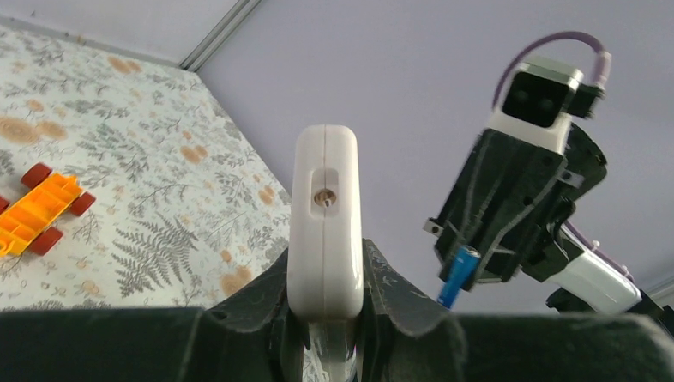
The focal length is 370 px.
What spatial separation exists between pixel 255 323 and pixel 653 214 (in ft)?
2.968

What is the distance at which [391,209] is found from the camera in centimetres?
85.0

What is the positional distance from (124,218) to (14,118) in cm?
15.9

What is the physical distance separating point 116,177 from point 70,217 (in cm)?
10.0

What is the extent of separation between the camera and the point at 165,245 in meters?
0.476

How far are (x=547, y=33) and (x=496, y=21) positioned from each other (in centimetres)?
9.9

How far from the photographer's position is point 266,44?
2.848 ft

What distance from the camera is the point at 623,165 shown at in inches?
28.01

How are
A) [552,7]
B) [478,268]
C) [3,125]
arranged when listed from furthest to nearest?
[552,7]
[3,125]
[478,268]

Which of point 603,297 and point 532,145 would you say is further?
point 603,297

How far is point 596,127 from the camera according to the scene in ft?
2.342

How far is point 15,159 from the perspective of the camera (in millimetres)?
389

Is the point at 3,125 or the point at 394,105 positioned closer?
the point at 3,125

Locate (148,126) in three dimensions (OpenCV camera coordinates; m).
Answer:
(-0.311, -0.106, 0.612)

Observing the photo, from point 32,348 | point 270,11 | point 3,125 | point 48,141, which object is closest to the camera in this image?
point 32,348

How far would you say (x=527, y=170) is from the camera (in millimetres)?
256

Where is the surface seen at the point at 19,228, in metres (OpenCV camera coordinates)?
(-0.281, 0.033, 0.325)

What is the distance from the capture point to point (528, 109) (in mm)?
272

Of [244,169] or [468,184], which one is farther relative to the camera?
[244,169]

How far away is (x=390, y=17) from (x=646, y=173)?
0.598 meters

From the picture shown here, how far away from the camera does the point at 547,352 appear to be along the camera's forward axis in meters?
0.032

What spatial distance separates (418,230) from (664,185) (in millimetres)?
480

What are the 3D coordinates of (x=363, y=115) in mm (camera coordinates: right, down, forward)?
(59, -169, 834)
